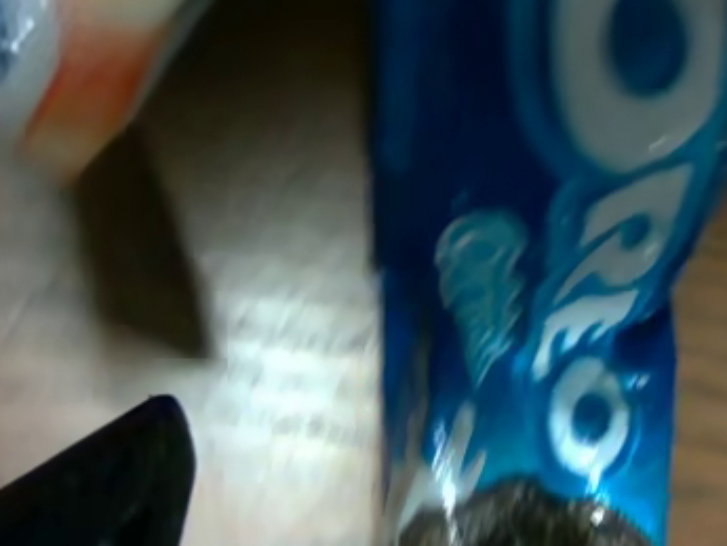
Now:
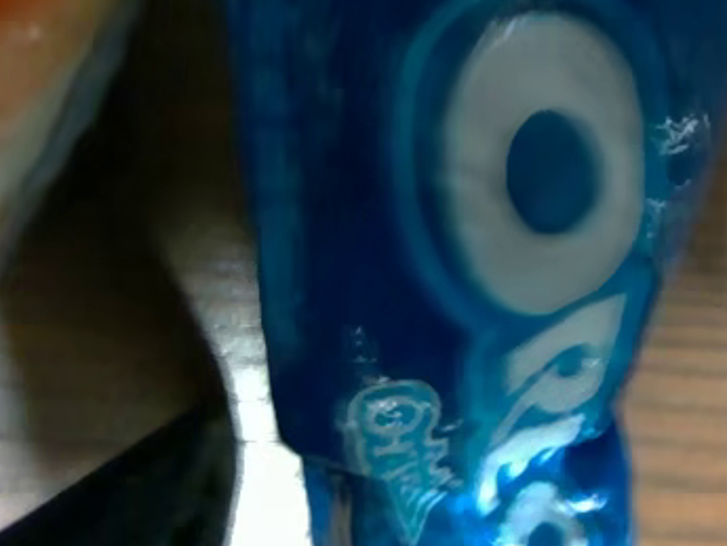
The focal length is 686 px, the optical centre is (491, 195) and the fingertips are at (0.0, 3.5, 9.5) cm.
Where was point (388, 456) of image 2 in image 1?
[467, 289]
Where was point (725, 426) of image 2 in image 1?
out of view
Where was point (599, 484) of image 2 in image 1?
[645, 366]
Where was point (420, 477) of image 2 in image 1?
[492, 315]
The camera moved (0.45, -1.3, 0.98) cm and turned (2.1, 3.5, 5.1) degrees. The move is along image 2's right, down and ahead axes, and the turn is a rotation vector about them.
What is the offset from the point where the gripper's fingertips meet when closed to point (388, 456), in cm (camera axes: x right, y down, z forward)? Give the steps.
In image 1: (467, 289)
Lens distortion: small
Corrected for the turn = (467, 289) rotated by (-2.1, -3.5, -5.1) degrees = (434, 319)
Shift in y = 319 - 456 = -137 px
Pixels from centre = 319 - 195 = 124 px
Depth = (focal length · move down - pixels from centre · move ahead) / shift = (686 · (-1.3) - 124 · 0.98) / (-137) = (-891.8 - 121.52) / (-137) = -1013.32 / (-137) = 7.4 cm
Right of the camera = (x - centre x) · depth / focal length = (388 - 491) · 7.4 / 686 = -1.1 cm
Down from the camera = (y - centre y) · depth / focal length = (456 - 195) · 7.4 / 686 = 2.8 cm
Offset = (right, down, depth) - fingertips = (-1.1, 2.8, 7.4) - (0.0, 3.5, 9.5) = (-1.1, -0.7, -2.1) cm
Between the fingers? maybe
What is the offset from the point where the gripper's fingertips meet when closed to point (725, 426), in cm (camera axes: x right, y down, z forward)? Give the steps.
In image 1: out of view, so can't triangulate
Depth by eye ≈ 12.6 cm
Right of the camera = (x - centre x) · depth / focal length = (725 - 491) · 12.6 / 686 = 4.3 cm
Down from the camera = (y - centre y) · depth / focal length = (426 - 195) · 12.6 / 686 = 4.2 cm
Offset = (right, down, depth) - fingertips = (4.3, 4.2, 12.6) - (0.0, 3.5, 9.5) = (4.3, 0.7, 3.1) cm
Between the fingers? no
